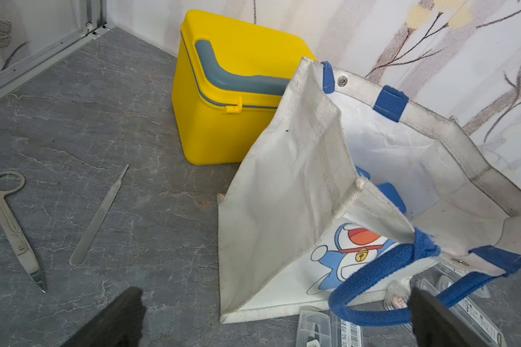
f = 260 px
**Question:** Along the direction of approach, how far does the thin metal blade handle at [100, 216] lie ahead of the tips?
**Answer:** It's 17.0 centimeters.

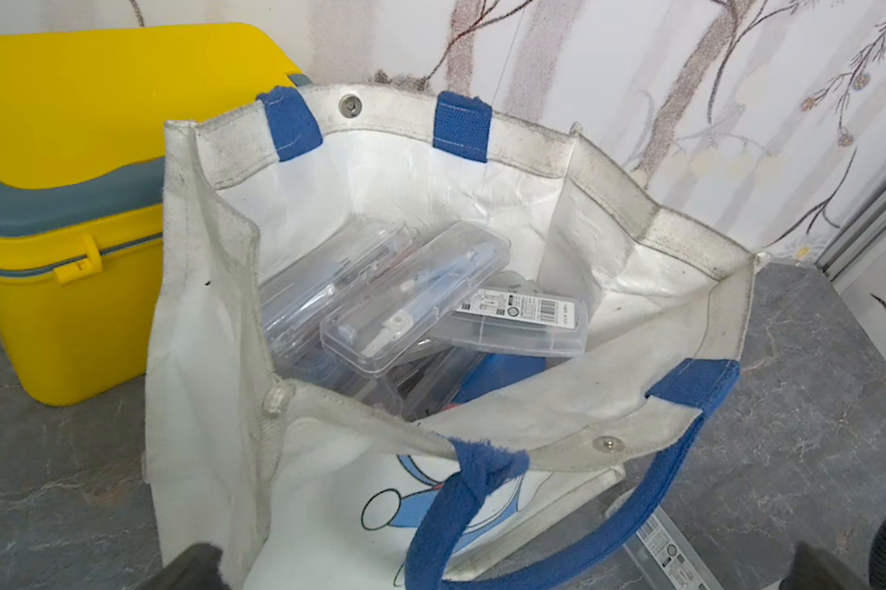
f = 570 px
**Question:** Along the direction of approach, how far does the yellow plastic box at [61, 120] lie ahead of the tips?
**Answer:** It's 23.0 centimeters.

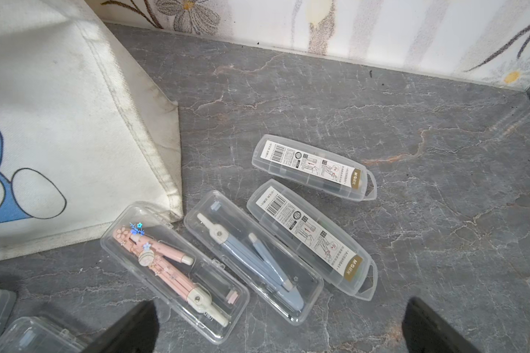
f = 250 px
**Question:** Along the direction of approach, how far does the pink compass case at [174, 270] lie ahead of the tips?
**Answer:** It's 9.9 centimeters.

